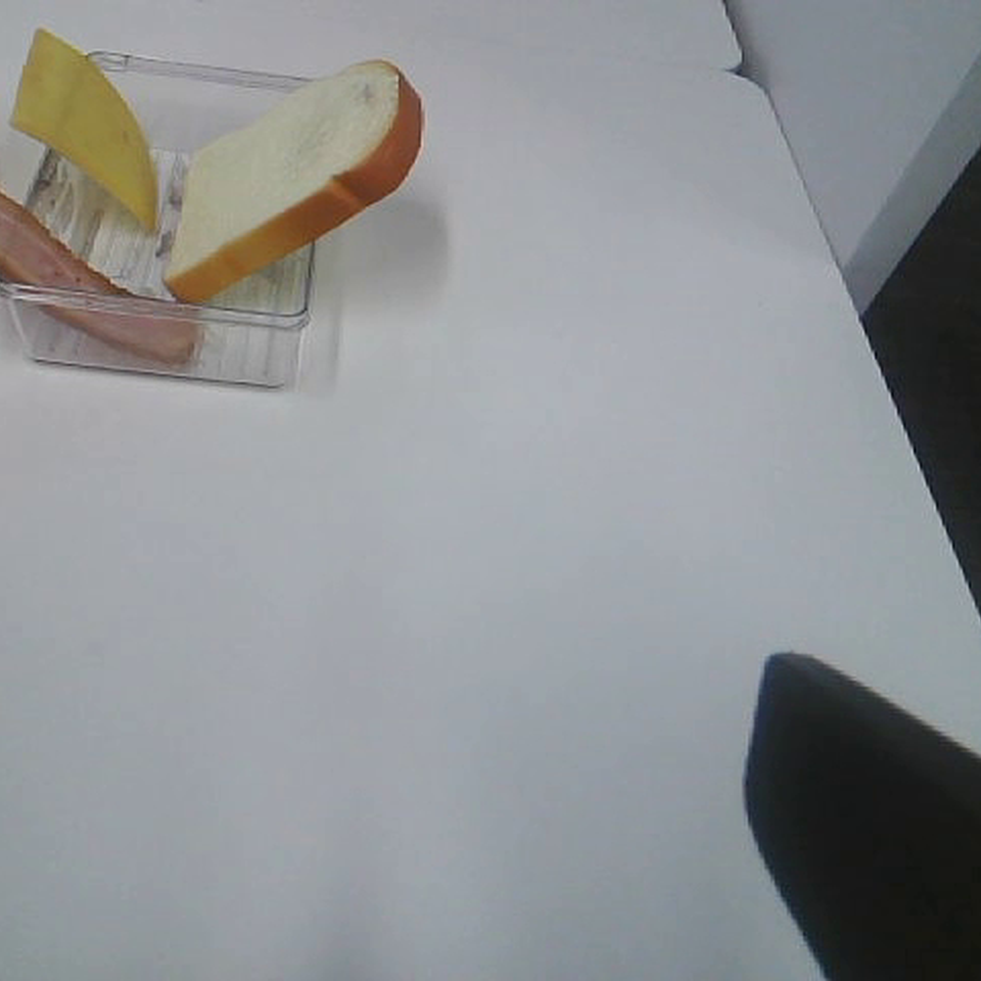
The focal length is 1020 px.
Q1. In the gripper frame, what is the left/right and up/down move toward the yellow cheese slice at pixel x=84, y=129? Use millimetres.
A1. left by 118 mm, then up by 42 mm

